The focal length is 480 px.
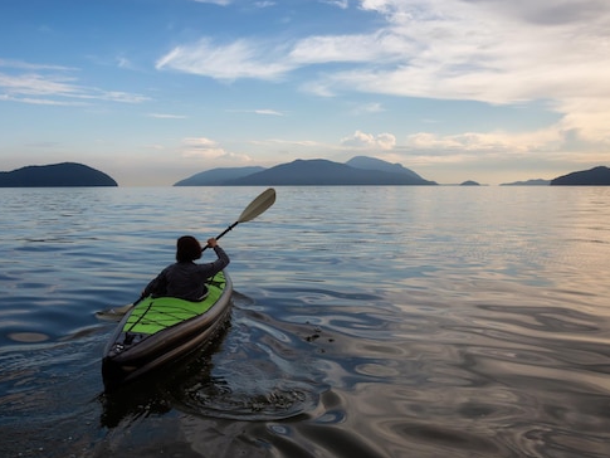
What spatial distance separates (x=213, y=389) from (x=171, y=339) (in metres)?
1.01

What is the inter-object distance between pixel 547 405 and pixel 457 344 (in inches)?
91.7

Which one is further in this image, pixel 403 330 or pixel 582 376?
pixel 403 330

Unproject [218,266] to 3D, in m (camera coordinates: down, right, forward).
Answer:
(0.68, -1.59, 8.67)

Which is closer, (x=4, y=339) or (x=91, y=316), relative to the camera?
(x=4, y=339)

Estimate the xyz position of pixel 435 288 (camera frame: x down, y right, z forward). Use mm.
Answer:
(1564, 3412, 12666)

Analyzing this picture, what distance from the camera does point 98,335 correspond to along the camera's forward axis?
838 centimetres

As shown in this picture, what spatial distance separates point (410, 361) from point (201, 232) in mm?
20387

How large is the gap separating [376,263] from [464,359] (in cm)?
879

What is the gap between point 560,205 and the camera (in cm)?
5465

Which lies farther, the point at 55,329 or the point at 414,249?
the point at 414,249

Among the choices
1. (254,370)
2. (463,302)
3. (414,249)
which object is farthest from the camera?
(414,249)

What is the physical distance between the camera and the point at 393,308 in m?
10.7

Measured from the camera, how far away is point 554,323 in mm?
9680

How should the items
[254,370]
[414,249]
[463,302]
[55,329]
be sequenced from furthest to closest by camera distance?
[414,249], [463,302], [55,329], [254,370]

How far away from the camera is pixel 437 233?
85.2ft

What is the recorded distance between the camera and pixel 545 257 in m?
17.8

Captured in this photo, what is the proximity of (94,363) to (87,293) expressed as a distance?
522cm

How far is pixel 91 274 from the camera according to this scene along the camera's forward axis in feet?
45.8

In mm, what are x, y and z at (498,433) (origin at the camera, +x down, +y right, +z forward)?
(2254, 2130, 5386)

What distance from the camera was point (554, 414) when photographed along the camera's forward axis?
5.89 m

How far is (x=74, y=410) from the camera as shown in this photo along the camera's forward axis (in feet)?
17.7

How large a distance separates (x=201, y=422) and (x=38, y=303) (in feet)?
23.2
